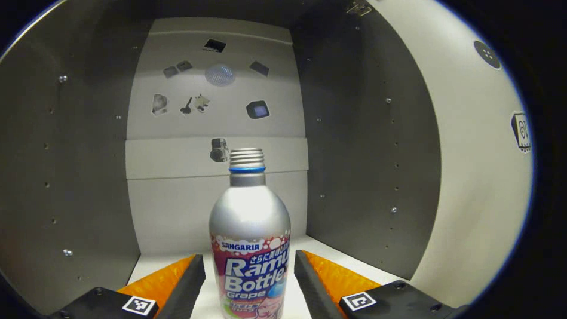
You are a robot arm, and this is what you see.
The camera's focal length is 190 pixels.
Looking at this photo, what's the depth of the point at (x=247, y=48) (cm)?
36.5

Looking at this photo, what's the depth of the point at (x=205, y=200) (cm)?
30.6

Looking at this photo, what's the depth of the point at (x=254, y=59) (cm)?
37.1

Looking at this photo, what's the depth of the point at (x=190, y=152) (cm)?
30.2

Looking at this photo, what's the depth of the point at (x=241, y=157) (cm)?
11.9

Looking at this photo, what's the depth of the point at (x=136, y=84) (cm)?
25.6

